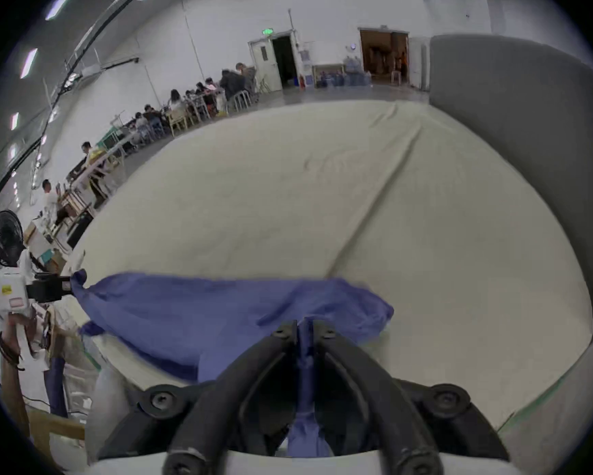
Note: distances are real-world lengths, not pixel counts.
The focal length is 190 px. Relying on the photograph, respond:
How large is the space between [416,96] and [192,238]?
18.571ft

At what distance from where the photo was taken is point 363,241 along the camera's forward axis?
301 mm

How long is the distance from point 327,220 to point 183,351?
0.31 m

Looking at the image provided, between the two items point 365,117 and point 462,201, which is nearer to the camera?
point 462,201

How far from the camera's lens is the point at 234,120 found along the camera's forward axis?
1117mm

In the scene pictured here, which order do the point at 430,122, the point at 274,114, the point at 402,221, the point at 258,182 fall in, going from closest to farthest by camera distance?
the point at 402,221, the point at 258,182, the point at 430,122, the point at 274,114

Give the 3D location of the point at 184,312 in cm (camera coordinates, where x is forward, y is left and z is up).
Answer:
(23.5, 16.0, -10.7)

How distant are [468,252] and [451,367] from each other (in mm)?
190

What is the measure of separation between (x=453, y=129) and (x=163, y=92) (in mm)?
9345

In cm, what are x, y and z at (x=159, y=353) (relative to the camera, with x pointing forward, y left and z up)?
(19.7, 19.5, -16.2)

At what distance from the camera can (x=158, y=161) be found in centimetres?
95.8

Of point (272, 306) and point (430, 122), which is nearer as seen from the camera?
point (272, 306)

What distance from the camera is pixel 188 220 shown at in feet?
1.43

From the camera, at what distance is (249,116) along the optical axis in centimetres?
109.1

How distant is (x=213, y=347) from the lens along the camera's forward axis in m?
0.20

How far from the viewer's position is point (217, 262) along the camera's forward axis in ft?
1.08

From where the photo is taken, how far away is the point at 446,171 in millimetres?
386

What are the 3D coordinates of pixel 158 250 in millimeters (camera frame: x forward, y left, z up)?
(389, 331, -30)

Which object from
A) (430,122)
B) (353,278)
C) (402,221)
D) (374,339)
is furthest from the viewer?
(430,122)

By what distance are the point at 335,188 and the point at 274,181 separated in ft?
0.52

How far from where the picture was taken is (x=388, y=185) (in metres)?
0.38

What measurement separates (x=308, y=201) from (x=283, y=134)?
1.533 ft

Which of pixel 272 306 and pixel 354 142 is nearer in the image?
pixel 272 306
